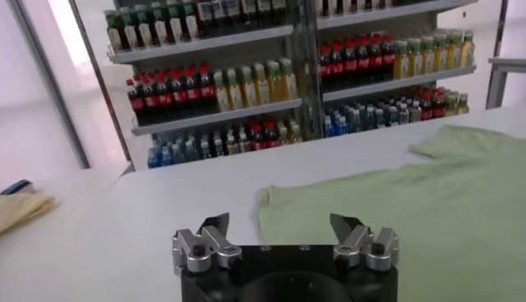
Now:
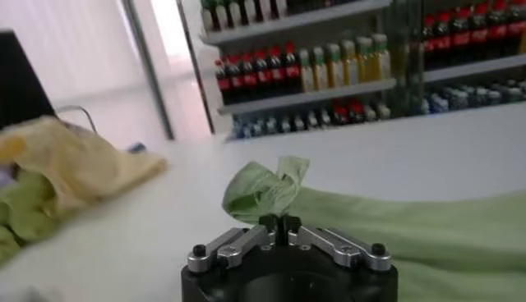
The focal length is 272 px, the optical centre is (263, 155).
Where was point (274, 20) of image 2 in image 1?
[186, 42]
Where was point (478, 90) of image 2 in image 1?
[368, 108]
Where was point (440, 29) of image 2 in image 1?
[335, 56]
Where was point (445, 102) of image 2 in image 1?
[344, 118]
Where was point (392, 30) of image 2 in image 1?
[295, 56]
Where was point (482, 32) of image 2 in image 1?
[366, 61]
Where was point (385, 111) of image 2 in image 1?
[295, 127]
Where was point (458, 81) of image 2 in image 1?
[353, 100]
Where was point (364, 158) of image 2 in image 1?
[246, 187]
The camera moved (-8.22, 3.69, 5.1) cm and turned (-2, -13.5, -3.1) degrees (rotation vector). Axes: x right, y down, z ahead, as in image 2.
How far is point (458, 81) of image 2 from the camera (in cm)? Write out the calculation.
Same point in image 1: (353, 100)
Lens distortion: small
With the camera's turn undone = (353, 100) rotated by (2, 13.5, 3.1) degrees = (436, 90)
Disparity in x = 436 - 458 = -22 px
Pixels from centre = 436 - 263 = 173 px
Depth = (focal length · move right - pixels from centre · move ahead) / disparity = (272 · (-8.22) - 173 · 5.1) / (-22) = (-2235.84 - 882.3) / (-22) = -3118.14 / (-22) = 141.7 cm
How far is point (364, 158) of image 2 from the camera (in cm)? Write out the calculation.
Same point in image 1: (246, 187)
Lens distortion: small
With the camera's turn undone = (246, 187) rotated by (2, 13.5, 3.1) degrees = (309, 178)
Disparity in x = 309 - 364 = -55 px
Pixels from centre = 309 - 263 = 46 px
Depth = (focal length · move right - pixels from centre · move ahead) / disparity = (272 · (-8.22) - 46 · 5.1) / (-55) = (-2235.84 - 234.6) / (-55) = -2470.44 / (-55) = 44.9 cm
